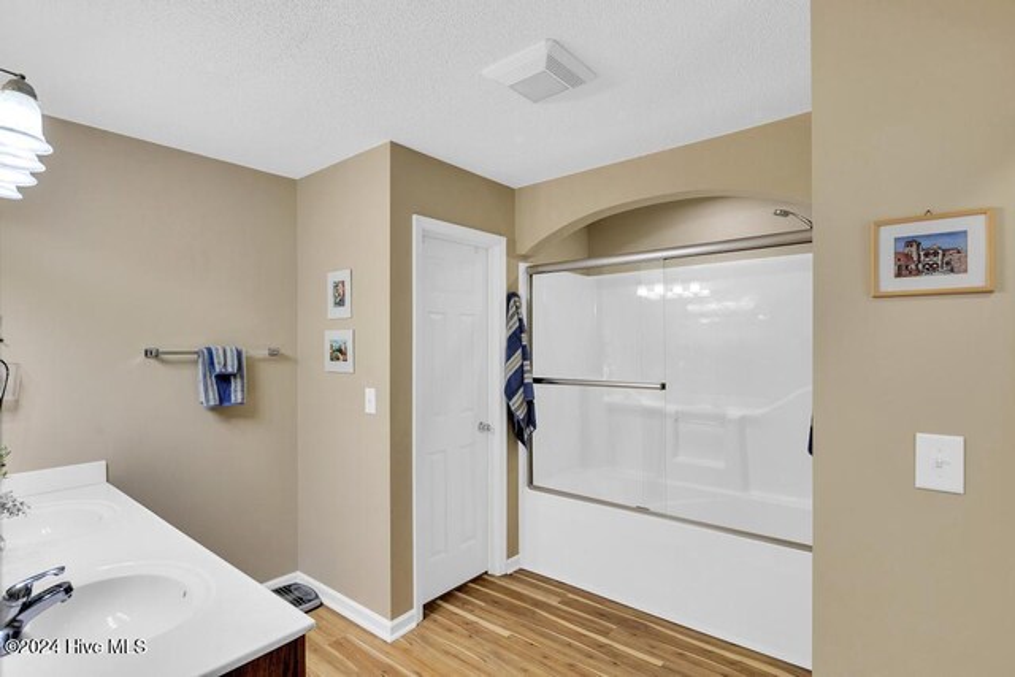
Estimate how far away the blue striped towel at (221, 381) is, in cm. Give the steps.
Edge pixels: (221, 345), (221, 407)
Physical size ≈ 31.8 cm
Size in pixels = 407 − 345 = 62 px
Focal length ≈ 520 px
Distance from the camera = focal length × physical size / size in pixels = 520 × 31.8 / 62 = 266.7 cm
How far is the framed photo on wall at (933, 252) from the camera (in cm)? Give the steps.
Edge pixels: (870, 256), (995, 250)
Physical size ≈ 27.7 cm
Size in pixels = √((995 − 870)² + (256 − 250)²) = 125 px
Distance from the camera = focal length × physical size / size in pixels = 520 × 27.7 / 125 = 115.2 cm
